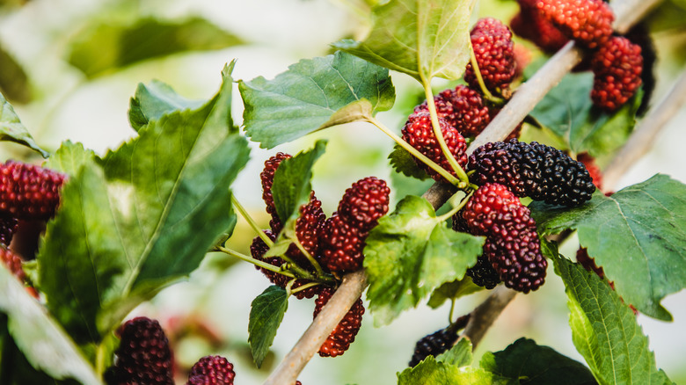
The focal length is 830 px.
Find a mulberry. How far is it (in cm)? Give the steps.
Pixel: (533, 171)
Opposite edges: (471, 156), (594, 188)
Apparent size = √((594 − 471)² + (188 − 156)²) = 127 px
True size ≈ 2.6 cm
Depth = focal length × true size ÷ apparent size = 830 × 2.6 ÷ 127 = 17.0 cm
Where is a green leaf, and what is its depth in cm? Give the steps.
Pixel: (141, 217)
Opposite edges: (56, 315), (230, 80)
Apparent size = √((230 − 56)² + (315 − 80)²) = 292 px
True size ≈ 5.2 cm
Depth = focal length × true size ÷ apparent size = 830 × 5.2 ÷ 292 = 14.8 cm
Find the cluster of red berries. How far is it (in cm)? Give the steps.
Pixel: (326, 245)
Opposite edges: (289, 156), (330, 356)
Apparent size = √((330 − 289)² + (356 − 156)²) = 204 px
True size ≈ 4.0 cm
Depth = focal length × true size ÷ apparent size = 830 × 4.0 ÷ 204 = 16.3 cm
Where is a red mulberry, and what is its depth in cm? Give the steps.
Pixel: (616, 73)
Opposite edges: (606, 110), (625, 38)
Apparent size = √((625 − 606)² + (110 − 38)²) = 74 px
True size ≈ 2.0 cm
Depth = focal length × true size ÷ apparent size = 830 × 2.0 ÷ 74 = 22.4 cm
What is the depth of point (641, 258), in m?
0.165
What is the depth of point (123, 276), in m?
0.149
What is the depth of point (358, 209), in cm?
16.1
